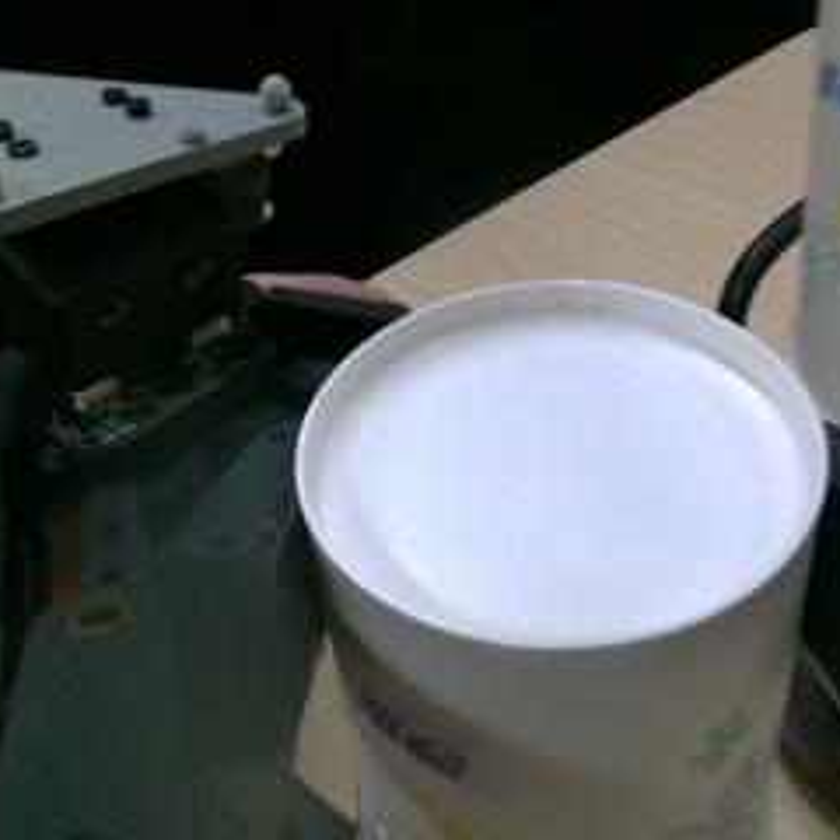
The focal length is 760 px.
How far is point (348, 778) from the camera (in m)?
0.240
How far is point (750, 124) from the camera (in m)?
0.480
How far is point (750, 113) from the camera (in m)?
0.490
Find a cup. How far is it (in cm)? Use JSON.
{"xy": [561, 453], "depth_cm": 8.2}
